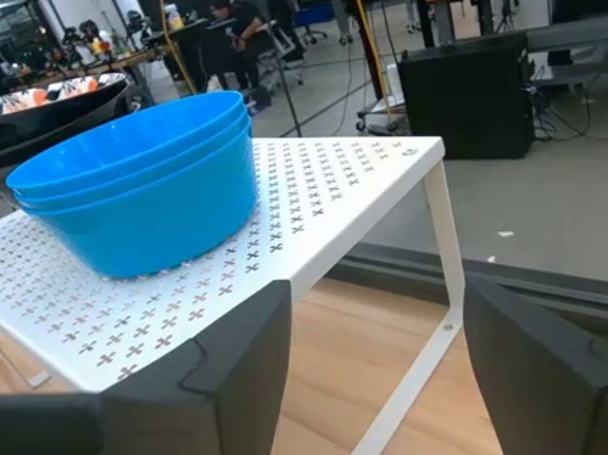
Comparing how far the spot at pixel column 334, row 124 and the spot at pixel column 571, row 398 are from the camera, the farther is the spot at pixel column 334, row 124.
Comparing how far the spot at pixel column 341, row 303 and the spot at pixel column 577, row 191 are from the camera, the farther is the spot at pixel column 577, row 191.
Comparing how far the spot at pixel column 276, row 128 and the spot at pixel column 486, row 145 are from the camera, the farther is the spot at pixel column 276, row 128.
The spot at pixel column 486, row 145 and the spot at pixel column 334, row 124 are 1.50 m apart.
distance from the spot at pixel column 341, row 303 to the spot at pixel column 276, row 128 is roughly 4.01 m
